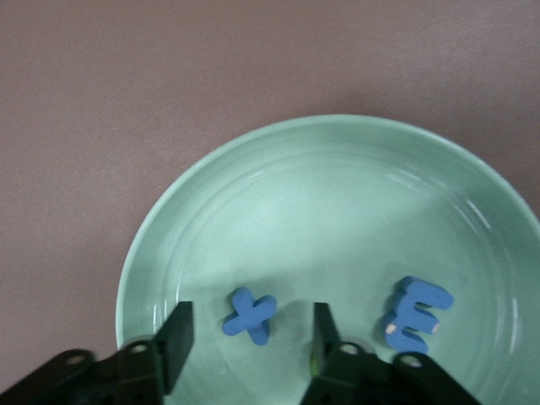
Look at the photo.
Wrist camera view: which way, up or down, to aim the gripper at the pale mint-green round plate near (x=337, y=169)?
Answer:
Up.
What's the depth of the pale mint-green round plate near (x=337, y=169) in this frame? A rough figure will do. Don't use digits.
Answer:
One hundred fifty-six millimetres.
